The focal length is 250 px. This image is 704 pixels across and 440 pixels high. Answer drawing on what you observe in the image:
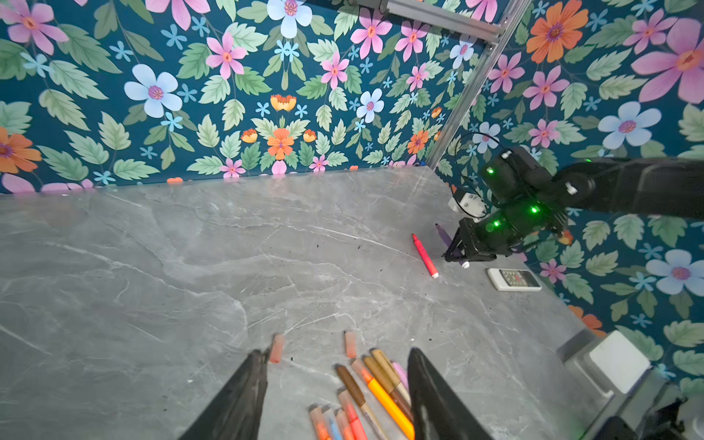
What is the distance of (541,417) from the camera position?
42.0cm

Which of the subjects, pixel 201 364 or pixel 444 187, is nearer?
pixel 201 364

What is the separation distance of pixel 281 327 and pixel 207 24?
504 mm

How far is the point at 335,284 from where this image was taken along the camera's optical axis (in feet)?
1.60

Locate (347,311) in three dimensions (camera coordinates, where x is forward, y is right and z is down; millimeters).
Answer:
(458, 13, 157)

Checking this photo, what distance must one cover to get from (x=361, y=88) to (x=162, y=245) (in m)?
0.56

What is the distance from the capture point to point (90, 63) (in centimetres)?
39.5

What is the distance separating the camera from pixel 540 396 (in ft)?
1.46

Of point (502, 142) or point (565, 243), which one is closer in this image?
point (565, 243)

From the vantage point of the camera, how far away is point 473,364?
451 millimetres

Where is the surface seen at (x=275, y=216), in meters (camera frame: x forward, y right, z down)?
(0.569, -0.151, -0.012)

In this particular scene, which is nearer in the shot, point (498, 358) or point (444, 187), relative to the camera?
point (498, 358)

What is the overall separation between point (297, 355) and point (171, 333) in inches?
7.49

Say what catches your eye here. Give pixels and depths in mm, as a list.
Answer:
- white box (617,362): 473 mm

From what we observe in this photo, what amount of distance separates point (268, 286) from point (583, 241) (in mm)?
778

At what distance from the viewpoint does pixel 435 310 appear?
508 mm

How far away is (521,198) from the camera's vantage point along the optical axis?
1.260 ft

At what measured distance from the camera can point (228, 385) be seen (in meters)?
0.07
